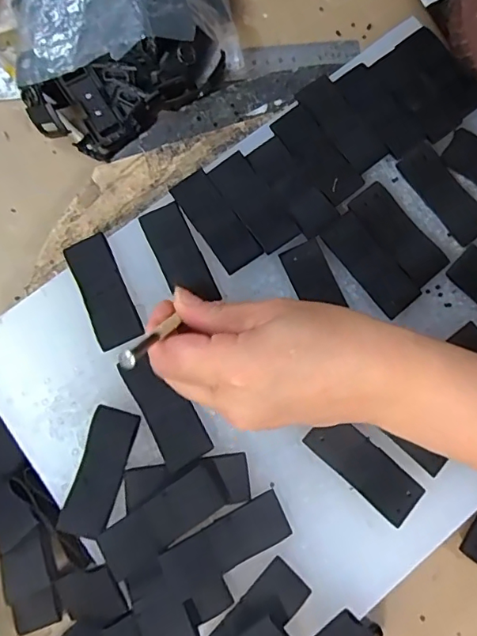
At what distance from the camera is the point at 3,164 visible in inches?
14.27

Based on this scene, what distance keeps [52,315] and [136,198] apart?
8.9 centimetres

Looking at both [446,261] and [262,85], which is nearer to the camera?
[446,261]

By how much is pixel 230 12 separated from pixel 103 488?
32.7 cm

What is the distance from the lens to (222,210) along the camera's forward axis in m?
0.299

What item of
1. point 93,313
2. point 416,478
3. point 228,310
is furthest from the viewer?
point 93,313

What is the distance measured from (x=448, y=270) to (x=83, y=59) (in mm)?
263

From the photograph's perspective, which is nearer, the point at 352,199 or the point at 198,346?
the point at 198,346

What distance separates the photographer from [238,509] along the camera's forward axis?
0.291 m

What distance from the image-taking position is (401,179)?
286mm

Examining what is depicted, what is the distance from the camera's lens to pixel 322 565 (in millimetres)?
285

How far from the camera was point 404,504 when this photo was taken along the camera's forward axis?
27.7 centimetres

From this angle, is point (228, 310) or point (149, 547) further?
point (149, 547)

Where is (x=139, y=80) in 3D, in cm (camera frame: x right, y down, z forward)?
(-6.9, -17.1, 33.6)

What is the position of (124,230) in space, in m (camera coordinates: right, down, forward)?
(-0.068, -0.057, 0.309)

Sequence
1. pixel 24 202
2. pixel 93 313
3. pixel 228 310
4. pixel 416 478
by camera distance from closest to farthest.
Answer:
pixel 228 310 → pixel 416 478 → pixel 93 313 → pixel 24 202

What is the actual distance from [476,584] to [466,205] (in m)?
0.230

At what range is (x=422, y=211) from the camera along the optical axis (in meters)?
0.285

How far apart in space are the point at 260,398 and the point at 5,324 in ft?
0.581

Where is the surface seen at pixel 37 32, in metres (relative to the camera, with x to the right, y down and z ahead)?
(-0.132, -0.192, 0.318)

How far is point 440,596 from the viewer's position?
313 millimetres

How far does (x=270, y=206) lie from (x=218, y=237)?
0.121ft

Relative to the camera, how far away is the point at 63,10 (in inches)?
12.21
